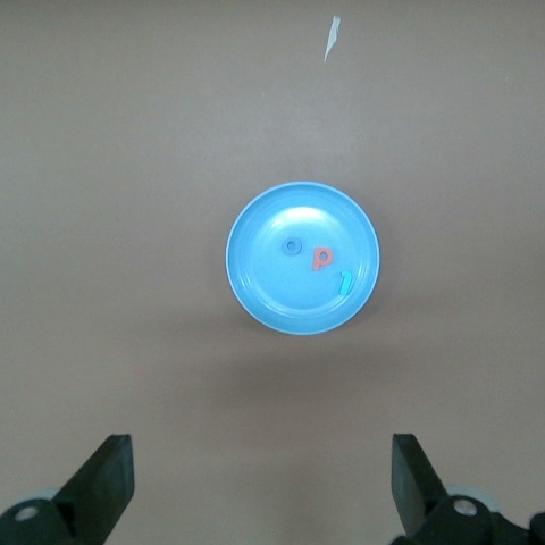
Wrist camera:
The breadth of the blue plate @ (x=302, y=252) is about 19.7 centimetres.
